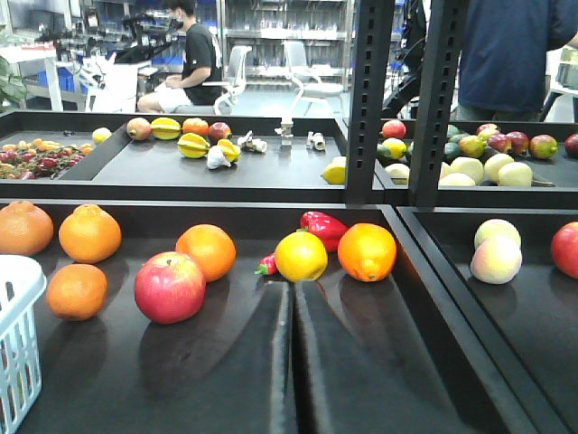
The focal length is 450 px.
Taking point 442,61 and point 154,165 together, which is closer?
point 442,61

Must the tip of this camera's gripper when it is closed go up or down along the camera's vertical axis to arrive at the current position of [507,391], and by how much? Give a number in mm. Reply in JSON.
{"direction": "down", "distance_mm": 155}

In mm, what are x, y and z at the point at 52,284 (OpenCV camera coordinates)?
(-313, 108, 593)

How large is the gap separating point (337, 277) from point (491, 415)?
14.02 inches

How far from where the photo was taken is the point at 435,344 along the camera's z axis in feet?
1.869

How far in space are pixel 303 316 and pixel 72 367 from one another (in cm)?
54.8

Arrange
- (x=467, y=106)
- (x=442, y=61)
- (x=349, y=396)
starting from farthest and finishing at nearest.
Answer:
(x=467, y=106) > (x=442, y=61) > (x=349, y=396)

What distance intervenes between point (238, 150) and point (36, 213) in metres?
0.619

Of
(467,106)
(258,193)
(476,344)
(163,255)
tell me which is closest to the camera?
(476,344)

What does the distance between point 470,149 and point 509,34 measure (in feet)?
2.665

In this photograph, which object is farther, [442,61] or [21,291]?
[442,61]

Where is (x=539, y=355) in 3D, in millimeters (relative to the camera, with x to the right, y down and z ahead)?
(331, 202, 593)

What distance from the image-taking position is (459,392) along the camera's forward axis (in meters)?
0.496

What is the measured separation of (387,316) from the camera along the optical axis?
661mm

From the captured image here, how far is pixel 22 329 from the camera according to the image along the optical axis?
0.444 metres

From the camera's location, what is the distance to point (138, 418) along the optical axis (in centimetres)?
47.7

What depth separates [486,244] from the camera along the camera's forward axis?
740 millimetres

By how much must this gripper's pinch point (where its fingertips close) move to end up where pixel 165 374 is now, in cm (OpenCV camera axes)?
(-14.8, 17.6, 41.7)

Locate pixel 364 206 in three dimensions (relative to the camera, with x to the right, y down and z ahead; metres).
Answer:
(0.149, 0.007, 0.879)

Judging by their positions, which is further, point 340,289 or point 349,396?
point 340,289

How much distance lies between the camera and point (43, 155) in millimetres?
1329

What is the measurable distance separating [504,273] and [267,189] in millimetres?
483

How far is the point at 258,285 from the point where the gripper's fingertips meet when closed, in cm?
61.7

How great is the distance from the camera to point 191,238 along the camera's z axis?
700 millimetres

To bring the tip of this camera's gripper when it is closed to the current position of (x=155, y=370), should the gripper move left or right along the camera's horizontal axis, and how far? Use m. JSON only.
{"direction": "left", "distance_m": 0.162}

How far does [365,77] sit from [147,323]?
1.768 ft

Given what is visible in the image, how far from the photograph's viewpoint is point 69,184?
944 millimetres
